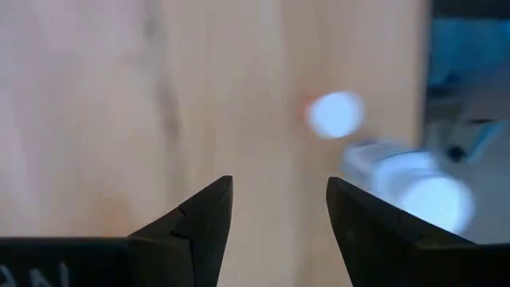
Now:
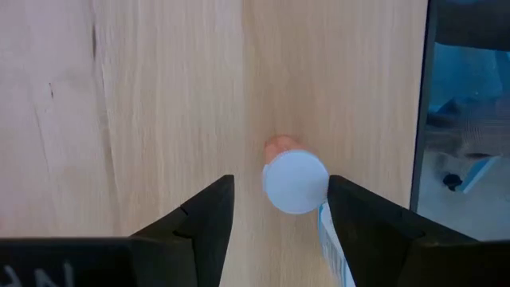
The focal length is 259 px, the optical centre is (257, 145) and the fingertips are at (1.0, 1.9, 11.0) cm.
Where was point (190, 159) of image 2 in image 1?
[241, 116]
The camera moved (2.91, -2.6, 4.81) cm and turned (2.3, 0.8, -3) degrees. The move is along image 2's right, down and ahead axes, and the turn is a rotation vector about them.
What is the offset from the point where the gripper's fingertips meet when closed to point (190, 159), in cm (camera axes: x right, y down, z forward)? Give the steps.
Same point in image 1: (241, 116)
Lens distortion: small
With the camera's turn undone = (241, 116) rotated by (-2.3, -0.8, 3) degrees = (239, 126)
Disparity in x = 239 − 190 = 49 px
Pixels from centre = 239 − 257 = -18 px
Depth = (focal length × move right − pixels from centre × move ahead) / disparity = (259 × 2.91 − (-18) × 4.81) / 49 = (753.69 − (-86.58)) / 49 = 840.27 / 49 = 17.1 cm
Right of the camera = (x − centre x) × depth / focal length = (190 − 257) × 17.1 / 259 = -4.4 cm
Down from the camera = (y − centre y) × depth / focal length = (159 − 145) × 17.1 / 259 = 0.9 cm
From the fingertips = (right, down, depth) − fingertips = (-4.4, 0.9, 17.1) − (1.0, 1.9, 11.0) = (-5.4, -1.0, 6.1) cm
Between the fingers? no
